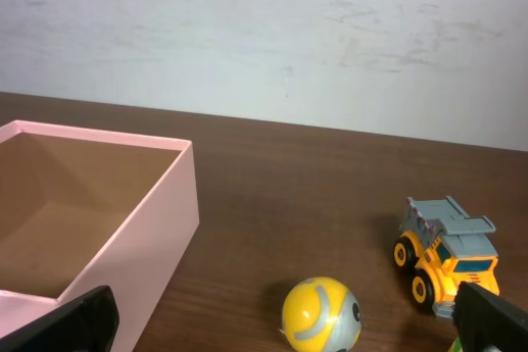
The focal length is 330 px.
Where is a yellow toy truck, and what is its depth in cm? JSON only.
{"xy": [448, 260], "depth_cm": 26.2}
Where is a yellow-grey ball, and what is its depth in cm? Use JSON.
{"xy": [321, 317], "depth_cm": 22.1}
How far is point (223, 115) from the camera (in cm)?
63.4
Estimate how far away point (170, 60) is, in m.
0.595
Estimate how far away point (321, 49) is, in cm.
54.2
